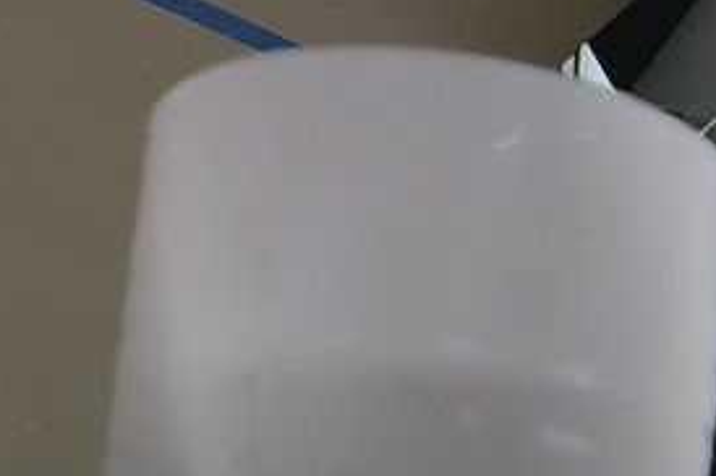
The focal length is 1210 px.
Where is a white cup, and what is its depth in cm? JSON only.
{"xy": [435, 275], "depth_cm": 10.9}
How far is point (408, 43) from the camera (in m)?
0.46
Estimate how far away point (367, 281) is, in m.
0.11
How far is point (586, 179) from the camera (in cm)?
11.5
